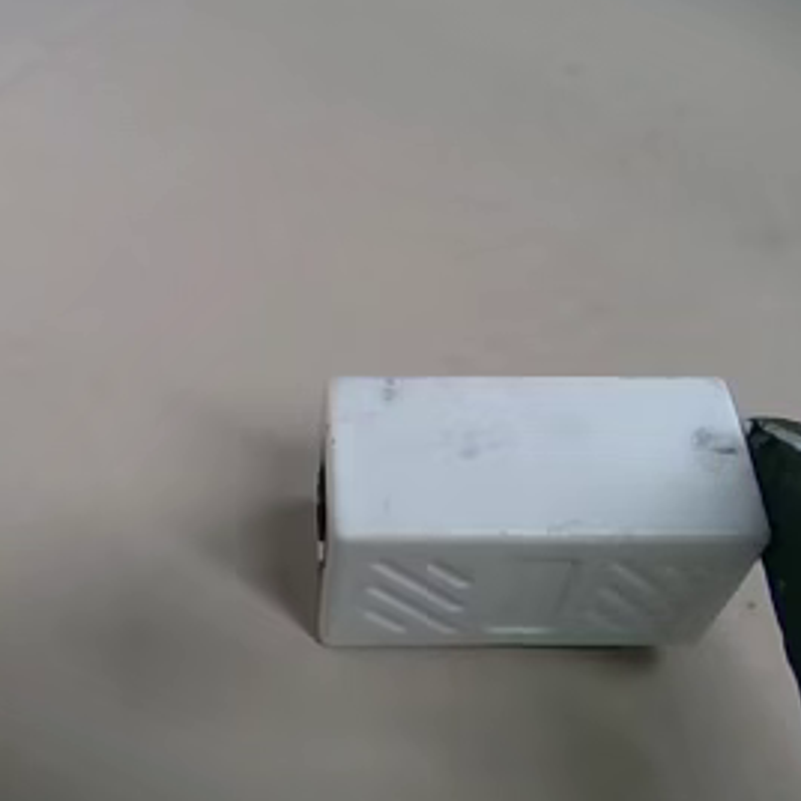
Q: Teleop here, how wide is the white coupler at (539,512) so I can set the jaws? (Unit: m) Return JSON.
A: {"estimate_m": 0.025}
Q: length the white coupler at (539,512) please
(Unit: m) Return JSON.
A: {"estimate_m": 0.035}
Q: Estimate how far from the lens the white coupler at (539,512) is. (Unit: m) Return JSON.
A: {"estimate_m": 0.094}
